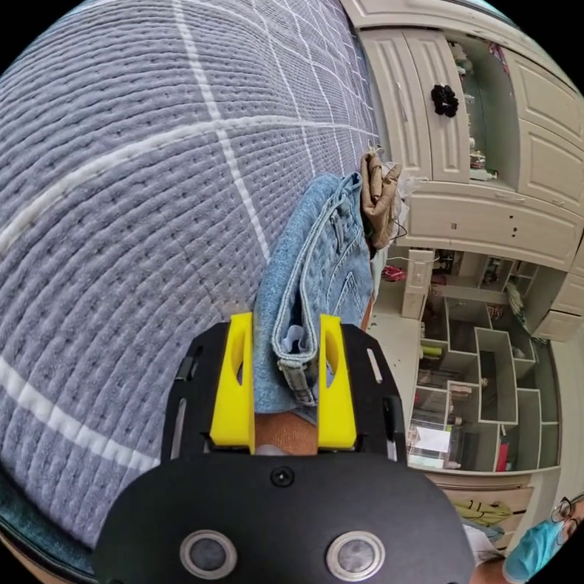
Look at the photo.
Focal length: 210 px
1. Is there a folded beige garment in view? Format: JSON
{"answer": true}
